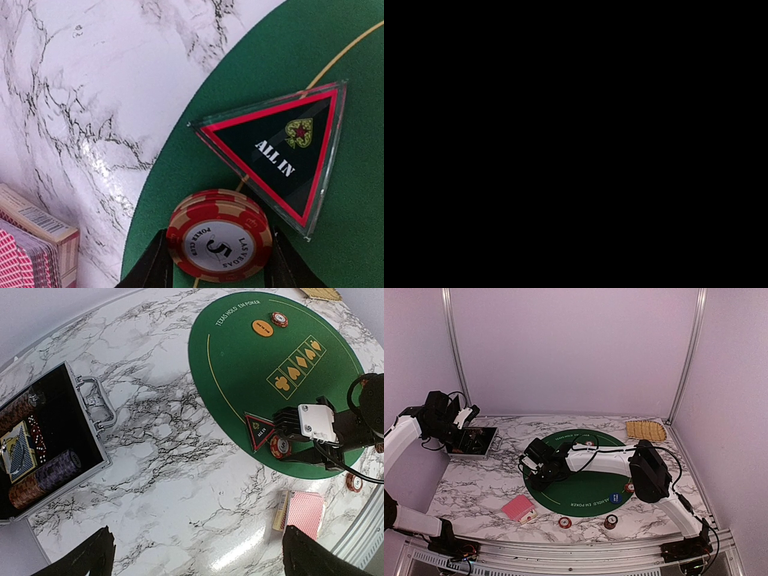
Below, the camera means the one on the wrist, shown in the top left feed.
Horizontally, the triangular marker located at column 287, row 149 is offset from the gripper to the right.
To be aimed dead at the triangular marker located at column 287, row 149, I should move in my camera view up.
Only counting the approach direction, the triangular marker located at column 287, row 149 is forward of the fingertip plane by 1.7 centimeters.
